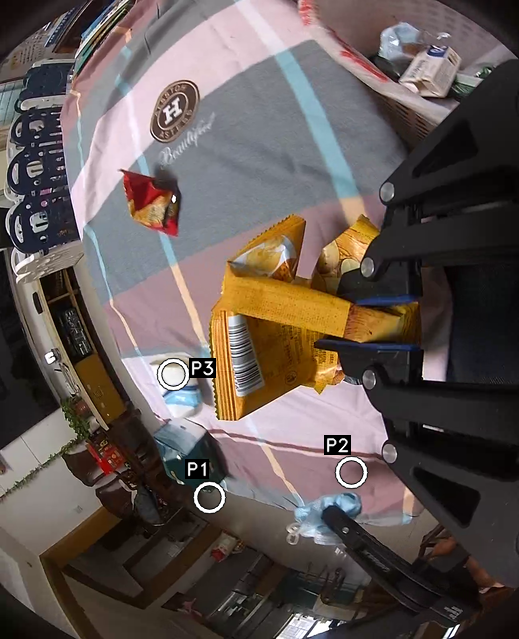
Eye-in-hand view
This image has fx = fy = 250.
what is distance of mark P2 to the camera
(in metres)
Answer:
~0.258 m
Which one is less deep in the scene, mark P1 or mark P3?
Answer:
Mark P3
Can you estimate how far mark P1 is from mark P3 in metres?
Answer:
~2.870 m
